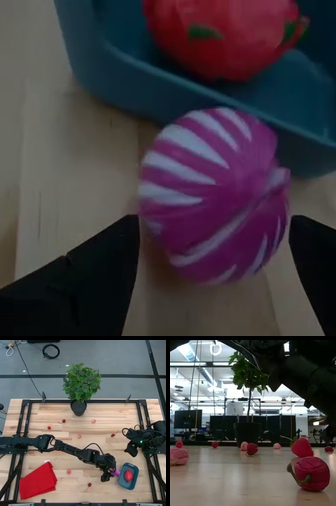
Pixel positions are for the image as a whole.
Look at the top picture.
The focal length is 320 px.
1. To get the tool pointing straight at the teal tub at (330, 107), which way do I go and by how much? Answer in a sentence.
You point straight at the teal tub at (330, 107) after moving 71 mm right and 33 mm up.
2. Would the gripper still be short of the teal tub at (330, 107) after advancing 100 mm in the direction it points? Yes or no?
no
